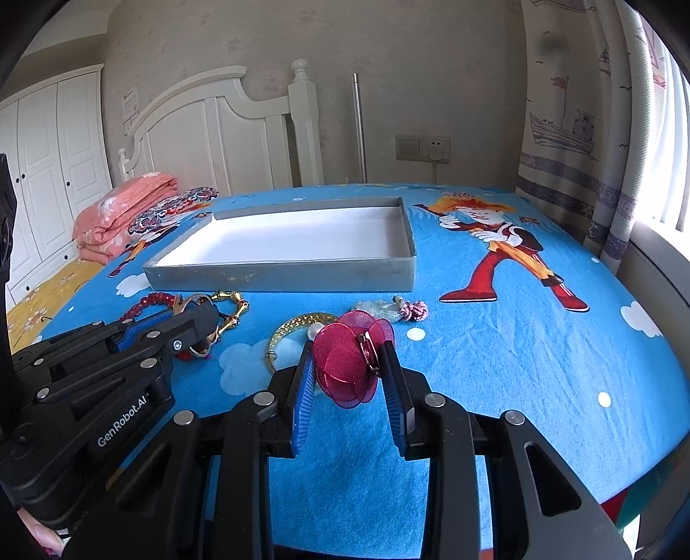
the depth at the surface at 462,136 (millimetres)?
Approximately 688 millimetres.
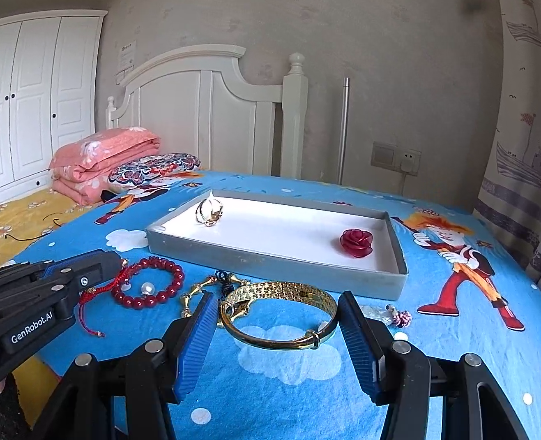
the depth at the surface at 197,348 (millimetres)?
Approximately 78 millimetres.
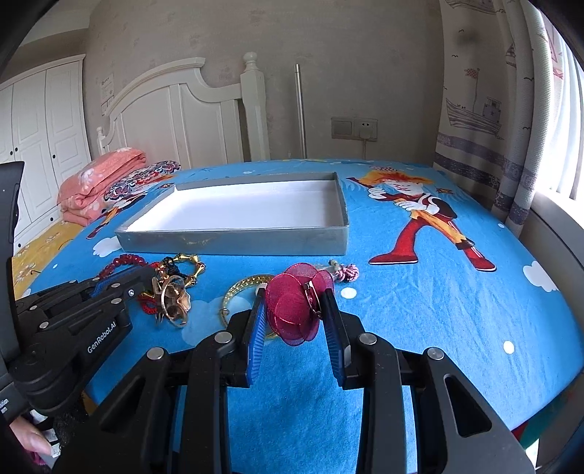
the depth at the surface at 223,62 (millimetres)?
Approximately 740 millimetres.
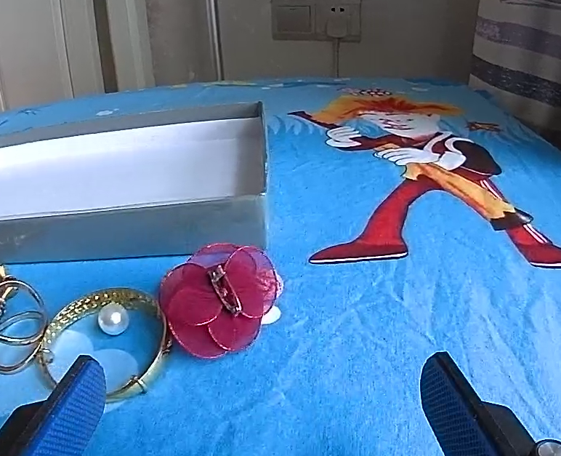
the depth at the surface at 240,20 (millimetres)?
Approximately 846 millimetres.
